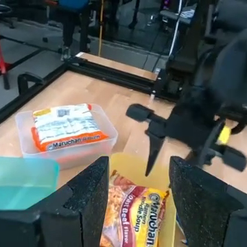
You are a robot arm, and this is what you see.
**Question:** Point (18, 62) to the red-and-white packet at pixel (64, 127), how far?
**Answer:** Approximately 93.2 inches.

**Question:** Give the depth of the red-and-white packet at pixel (64, 127) relative to the camera.
**Answer:** Approximately 17.1 inches.

**Question:** Tell me the distance from the viewpoint to point (23, 174).
**Answer:** Approximately 15.3 inches.

**Question:** Looking at this photo, is point (98, 236) or point (228, 123) farther from where the picture was taken?
**Answer:** Point (228, 123).

